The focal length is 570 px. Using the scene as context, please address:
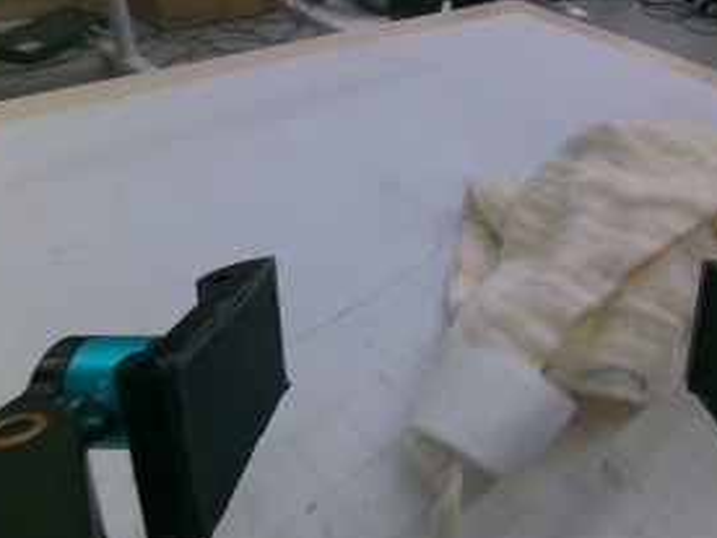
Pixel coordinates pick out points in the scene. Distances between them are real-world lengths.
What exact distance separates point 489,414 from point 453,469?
1.9 centimetres

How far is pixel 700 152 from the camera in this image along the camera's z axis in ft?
0.644

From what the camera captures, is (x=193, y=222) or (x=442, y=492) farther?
(x=193, y=222)

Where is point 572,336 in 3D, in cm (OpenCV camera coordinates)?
(6.6, 2.1, 16.8)

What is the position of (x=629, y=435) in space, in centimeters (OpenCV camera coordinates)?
(9.5, 5.8, 18.6)

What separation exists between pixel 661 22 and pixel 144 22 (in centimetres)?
238.0

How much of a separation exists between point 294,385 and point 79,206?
148 mm

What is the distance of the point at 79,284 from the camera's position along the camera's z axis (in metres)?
0.240

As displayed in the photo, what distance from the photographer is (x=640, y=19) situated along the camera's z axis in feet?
8.781

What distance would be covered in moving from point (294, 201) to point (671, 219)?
17.7 centimetres

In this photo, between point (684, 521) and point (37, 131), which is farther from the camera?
point (37, 131)

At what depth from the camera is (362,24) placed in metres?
2.280

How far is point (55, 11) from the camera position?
6.904 ft

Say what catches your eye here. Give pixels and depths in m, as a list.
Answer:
- garment [648,198]: 0.180 m

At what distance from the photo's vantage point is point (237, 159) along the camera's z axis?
31.5 cm

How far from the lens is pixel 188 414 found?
7.0 centimetres

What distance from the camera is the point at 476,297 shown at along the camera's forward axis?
7.32 inches
